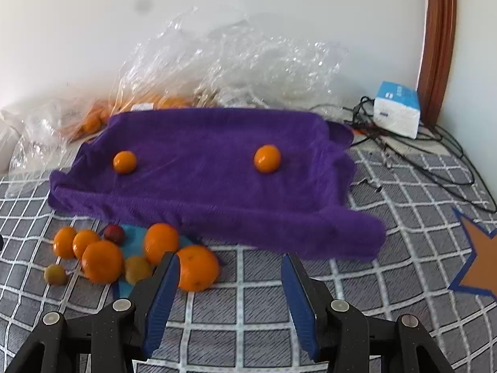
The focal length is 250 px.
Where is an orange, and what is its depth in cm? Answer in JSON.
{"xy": [200, 265], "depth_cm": 19.2}
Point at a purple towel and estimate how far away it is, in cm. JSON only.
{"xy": [195, 180], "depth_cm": 29.8}
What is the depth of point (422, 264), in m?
0.180
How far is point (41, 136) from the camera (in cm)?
36.4
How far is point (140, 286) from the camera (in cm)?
8.6
